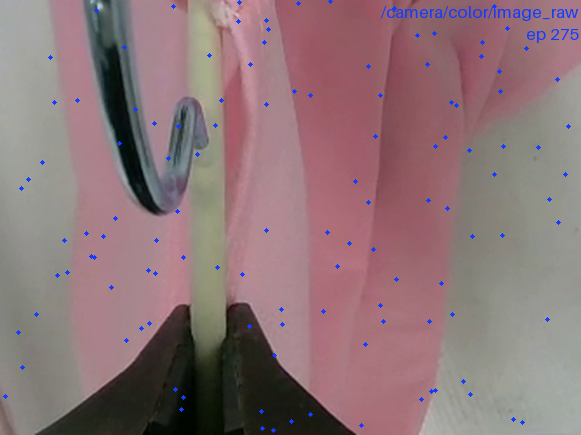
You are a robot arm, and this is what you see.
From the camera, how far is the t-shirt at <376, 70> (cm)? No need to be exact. 37 centimeters
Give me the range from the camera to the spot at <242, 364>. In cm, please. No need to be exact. 11 centimeters
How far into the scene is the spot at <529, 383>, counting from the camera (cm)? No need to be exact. 38 centimeters
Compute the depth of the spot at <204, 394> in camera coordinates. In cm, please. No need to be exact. 10 centimeters
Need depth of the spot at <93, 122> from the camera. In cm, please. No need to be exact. 37 centimeters
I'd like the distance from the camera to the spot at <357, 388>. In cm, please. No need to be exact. 36 centimeters
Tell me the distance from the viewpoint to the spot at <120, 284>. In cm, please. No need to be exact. 36 centimeters
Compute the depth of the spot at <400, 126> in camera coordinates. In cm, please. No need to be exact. 37 centimeters
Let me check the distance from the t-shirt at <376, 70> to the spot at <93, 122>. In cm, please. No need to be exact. 15 centimeters
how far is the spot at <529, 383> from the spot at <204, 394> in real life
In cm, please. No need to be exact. 32 centimeters
